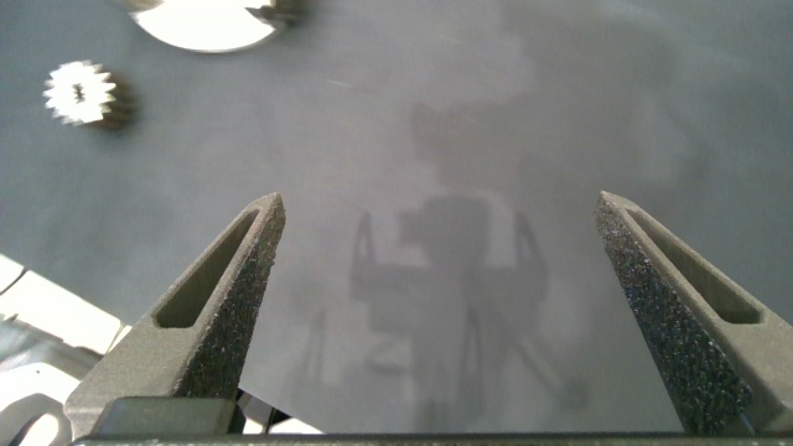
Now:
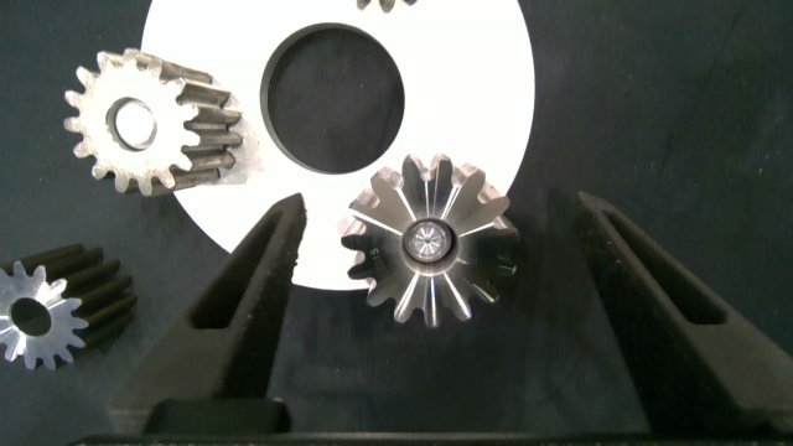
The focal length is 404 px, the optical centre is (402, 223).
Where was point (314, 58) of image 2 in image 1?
out of view
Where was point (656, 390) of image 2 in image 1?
on the gripper
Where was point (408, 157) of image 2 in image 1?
out of view
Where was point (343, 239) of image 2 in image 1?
out of view
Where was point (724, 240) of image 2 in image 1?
out of view
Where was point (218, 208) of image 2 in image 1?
[165, 26]
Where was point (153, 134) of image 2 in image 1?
out of view
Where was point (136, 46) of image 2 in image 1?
out of view
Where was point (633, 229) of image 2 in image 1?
on the gripper
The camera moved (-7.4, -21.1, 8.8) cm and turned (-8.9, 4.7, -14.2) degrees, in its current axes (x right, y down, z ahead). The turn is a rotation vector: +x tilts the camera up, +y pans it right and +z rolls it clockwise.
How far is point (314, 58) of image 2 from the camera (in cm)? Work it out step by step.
Same point in image 1: out of view, so can't triangulate
Depth by eye ≈ 14.2 cm
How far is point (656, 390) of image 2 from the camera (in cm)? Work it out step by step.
Same point in image 1: it moves with the camera, so can't triangulate
Depth by eye ≈ 8.5 cm
